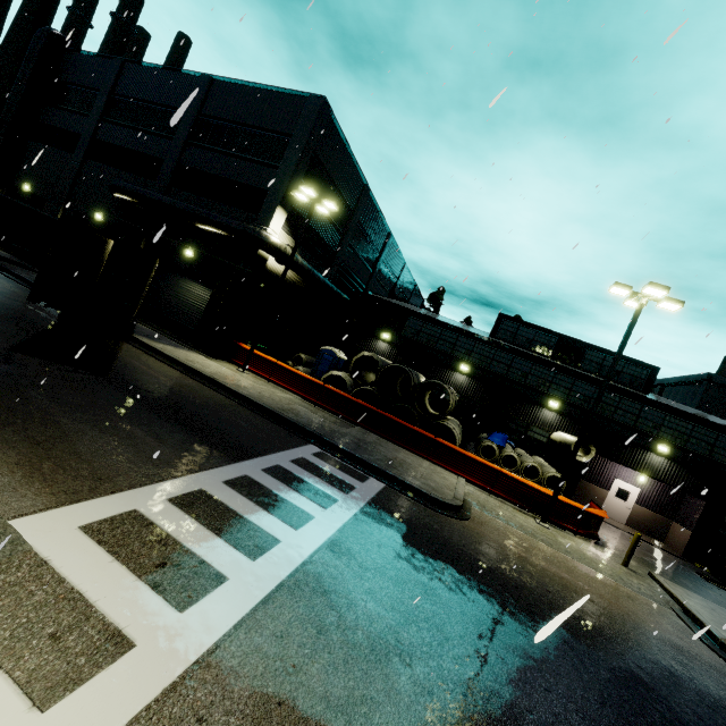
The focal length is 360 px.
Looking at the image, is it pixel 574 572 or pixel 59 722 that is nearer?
pixel 59 722

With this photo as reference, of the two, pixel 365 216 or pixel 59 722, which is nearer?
pixel 59 722

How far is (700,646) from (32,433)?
53.2ft

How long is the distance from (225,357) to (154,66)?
65.1 feet

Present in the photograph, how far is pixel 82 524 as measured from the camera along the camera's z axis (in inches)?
187

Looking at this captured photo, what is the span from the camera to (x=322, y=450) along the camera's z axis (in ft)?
40.1

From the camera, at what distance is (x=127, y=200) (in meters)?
21.6

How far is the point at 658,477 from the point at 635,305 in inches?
484

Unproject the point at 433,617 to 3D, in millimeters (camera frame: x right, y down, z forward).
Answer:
(1168, 4196, 5980)

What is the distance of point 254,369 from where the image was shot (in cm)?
1962

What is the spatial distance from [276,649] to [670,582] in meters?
16.4

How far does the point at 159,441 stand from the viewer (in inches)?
312

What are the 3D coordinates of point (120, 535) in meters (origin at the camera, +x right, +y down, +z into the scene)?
(-3.24, 2.31, 4.85)

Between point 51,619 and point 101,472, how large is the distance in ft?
9.67

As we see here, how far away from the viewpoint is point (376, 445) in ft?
49.6

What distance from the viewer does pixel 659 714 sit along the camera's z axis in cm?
602

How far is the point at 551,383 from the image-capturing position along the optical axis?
76.9ft

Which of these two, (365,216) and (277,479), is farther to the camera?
(365,216)

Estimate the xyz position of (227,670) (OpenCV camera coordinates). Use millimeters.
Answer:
(-1384, 3144, 3705)

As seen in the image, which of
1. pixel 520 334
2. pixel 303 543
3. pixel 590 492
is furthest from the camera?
pixel 520 334

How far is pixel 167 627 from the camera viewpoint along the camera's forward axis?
12.7 ft

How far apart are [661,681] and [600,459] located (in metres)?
19.4

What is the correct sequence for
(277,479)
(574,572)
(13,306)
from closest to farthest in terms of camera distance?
1. (277,479)
2. (574,572)
3. (13,306)
